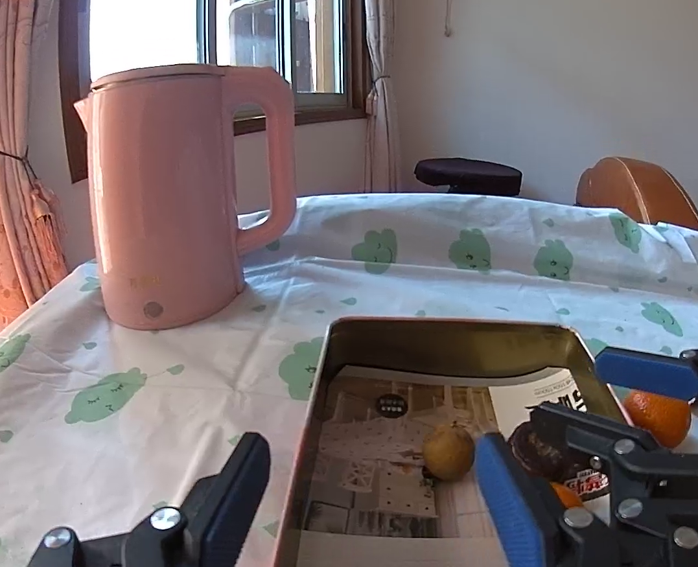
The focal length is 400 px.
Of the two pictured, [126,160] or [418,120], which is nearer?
[126,160]

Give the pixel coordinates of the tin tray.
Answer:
(318, 388)

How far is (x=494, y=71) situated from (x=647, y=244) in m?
2.231

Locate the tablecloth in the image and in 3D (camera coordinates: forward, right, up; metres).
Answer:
[59, 362], at (0.252, -0.234, -0.053)

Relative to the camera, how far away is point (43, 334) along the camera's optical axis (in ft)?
0.871

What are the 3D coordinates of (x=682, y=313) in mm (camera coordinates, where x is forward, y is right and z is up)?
(311, 353, -18)

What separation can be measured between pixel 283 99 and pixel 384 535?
321 mm

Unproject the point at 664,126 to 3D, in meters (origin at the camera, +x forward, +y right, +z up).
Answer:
(1.748, 1.915, 1.075)

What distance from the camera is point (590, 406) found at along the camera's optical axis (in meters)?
0.181

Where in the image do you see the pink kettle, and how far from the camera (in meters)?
(169,194), 0.284 meters

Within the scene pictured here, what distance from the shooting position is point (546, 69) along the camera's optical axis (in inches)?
77.39

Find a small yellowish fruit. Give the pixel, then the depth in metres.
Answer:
[449, 453], 0.167 metres

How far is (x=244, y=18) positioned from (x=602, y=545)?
1834 millimetres

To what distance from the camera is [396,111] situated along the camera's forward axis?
2.270 metres

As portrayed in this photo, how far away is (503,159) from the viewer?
231.1cm

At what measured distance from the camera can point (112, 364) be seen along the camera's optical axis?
263mm

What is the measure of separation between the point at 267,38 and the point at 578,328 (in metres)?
1.795

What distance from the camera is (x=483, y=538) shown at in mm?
140

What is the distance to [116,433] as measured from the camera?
201 mm

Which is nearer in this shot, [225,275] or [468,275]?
[225,275]

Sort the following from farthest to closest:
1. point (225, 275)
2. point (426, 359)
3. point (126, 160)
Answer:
1. point (225, 275)
2. point (126, 160)
3. point (426, 359)
